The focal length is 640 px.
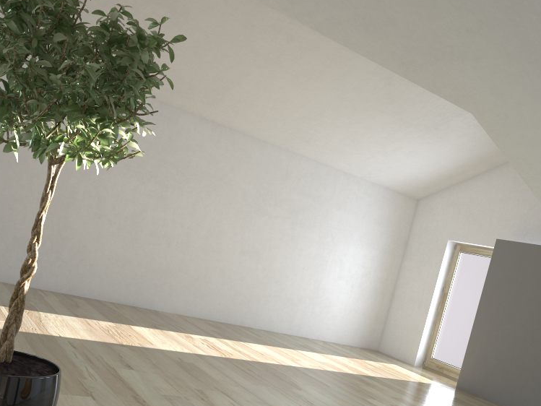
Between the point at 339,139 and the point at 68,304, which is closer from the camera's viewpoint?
the point at 68,304

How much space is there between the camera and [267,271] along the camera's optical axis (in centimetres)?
990

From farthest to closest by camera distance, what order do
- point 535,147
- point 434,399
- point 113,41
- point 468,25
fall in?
point 434,399 → point 535,147 → point 468,25 → point 113,41

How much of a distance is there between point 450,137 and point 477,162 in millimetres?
910

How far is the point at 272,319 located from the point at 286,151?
2610mm

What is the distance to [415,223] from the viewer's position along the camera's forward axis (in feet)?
36.5

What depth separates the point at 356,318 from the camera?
10756 mm

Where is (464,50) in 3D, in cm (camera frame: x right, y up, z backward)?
(142, 112, -477)

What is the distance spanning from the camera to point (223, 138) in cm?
944

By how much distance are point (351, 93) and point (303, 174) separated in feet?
6.64

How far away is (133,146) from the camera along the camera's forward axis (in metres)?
2.51

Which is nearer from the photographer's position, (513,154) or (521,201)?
(513,154)

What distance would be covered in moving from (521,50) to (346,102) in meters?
4.27

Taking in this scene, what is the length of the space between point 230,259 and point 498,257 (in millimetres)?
3912

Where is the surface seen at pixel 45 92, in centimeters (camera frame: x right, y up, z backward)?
(-81, 39, -248)

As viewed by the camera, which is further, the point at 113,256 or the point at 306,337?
the point at 306,337

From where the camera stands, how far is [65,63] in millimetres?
2247

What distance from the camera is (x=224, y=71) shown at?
8222 millimetres

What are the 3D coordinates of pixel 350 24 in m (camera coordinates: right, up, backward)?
(0.66, 1.45, -5.42)

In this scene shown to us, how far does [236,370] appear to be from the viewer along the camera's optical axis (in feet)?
20.4

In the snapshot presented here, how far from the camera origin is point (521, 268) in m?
8.51

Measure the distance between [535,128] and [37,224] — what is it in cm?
392

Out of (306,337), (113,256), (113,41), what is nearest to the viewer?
(113,41)
